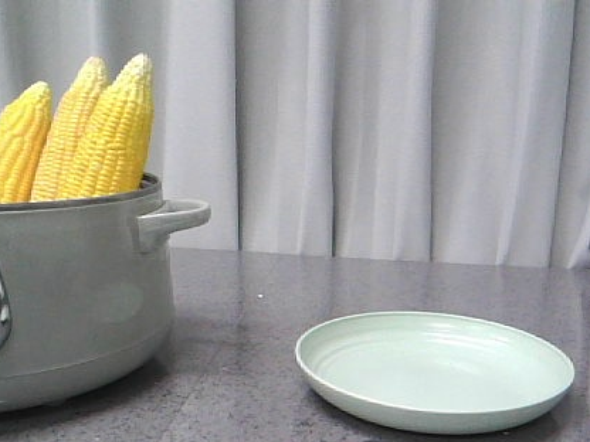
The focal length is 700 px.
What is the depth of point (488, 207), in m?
0.91
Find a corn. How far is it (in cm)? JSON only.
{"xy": [63, 133], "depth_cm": 52.8}
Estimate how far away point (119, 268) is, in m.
0.44
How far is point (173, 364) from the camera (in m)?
0.54
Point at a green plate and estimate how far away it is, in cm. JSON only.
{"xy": [436, 370], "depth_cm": 53.2}
